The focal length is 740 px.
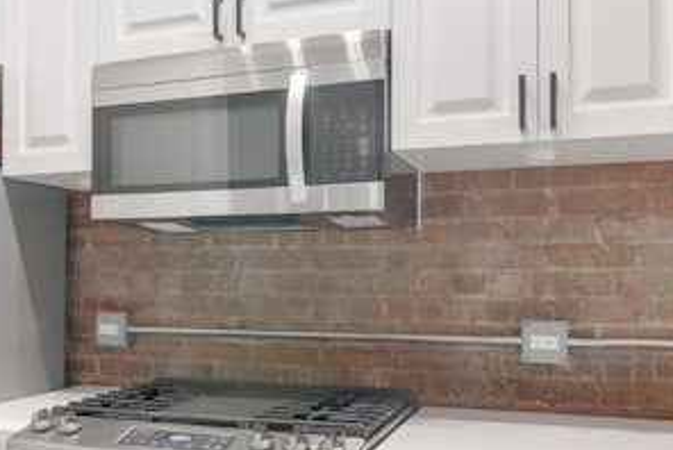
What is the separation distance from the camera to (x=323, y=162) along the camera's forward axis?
1749 millimetres

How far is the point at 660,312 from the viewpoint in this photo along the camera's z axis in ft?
6.47

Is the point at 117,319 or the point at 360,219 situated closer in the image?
the point at 360,219

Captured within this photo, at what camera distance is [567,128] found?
169cm

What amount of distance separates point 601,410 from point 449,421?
421 millimetres

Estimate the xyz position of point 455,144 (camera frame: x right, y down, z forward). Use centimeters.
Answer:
(27, -18, 175)

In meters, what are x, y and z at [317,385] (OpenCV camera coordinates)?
(-0.06, 0.48, 2.18)

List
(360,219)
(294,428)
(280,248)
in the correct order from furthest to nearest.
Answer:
(280,248)
(360,219)
(294,428)

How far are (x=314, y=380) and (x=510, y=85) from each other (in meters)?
1.02

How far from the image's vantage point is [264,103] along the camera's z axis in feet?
5.94

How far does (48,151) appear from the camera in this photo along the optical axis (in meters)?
2.05

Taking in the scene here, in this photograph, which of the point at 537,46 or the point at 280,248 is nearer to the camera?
the point at 537,46

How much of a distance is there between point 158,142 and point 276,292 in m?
0.63

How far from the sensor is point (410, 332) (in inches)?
84.3

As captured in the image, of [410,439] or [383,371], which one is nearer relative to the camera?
[410,439]

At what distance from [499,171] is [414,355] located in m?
0.56

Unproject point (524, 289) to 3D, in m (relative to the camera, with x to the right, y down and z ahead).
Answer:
(0.50, 0.18, 2.06)

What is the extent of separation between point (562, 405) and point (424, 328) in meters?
0.42

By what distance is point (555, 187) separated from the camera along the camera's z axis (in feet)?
6.78

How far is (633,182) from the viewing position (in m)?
2.01

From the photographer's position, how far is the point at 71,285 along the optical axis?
8.11 ft

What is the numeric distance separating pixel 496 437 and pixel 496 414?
30cm

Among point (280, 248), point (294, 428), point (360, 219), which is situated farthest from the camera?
point (280, 248)
